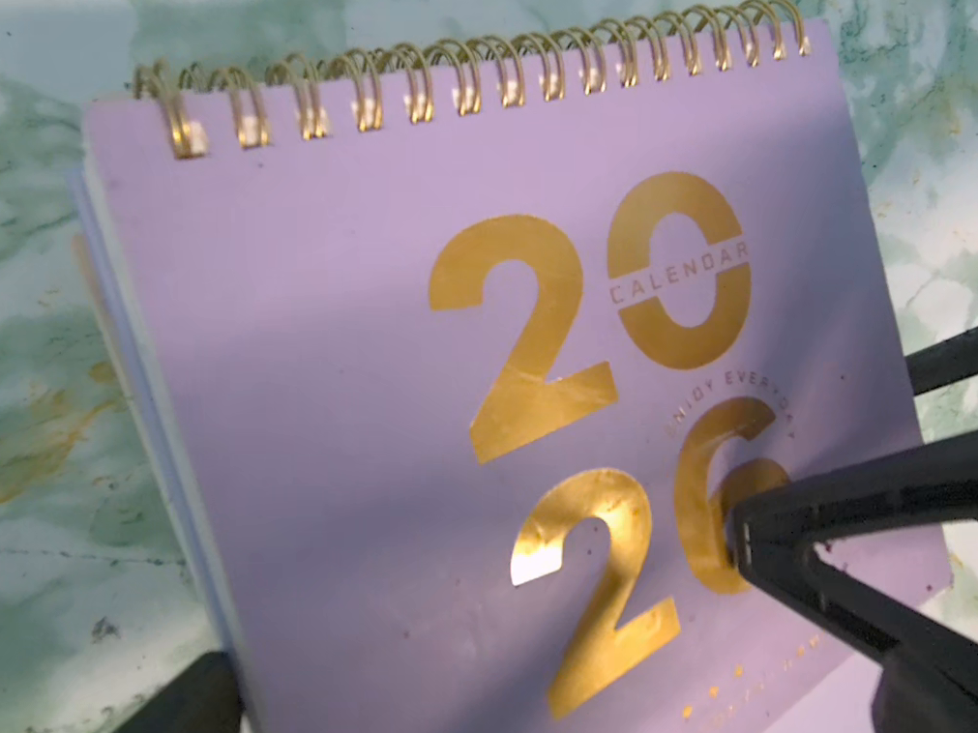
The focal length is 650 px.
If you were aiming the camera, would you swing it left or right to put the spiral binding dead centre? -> right
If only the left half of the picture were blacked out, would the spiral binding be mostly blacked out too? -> no
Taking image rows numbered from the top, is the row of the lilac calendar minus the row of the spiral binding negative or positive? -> positive
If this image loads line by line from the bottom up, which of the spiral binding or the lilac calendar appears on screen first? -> the lilac calendar
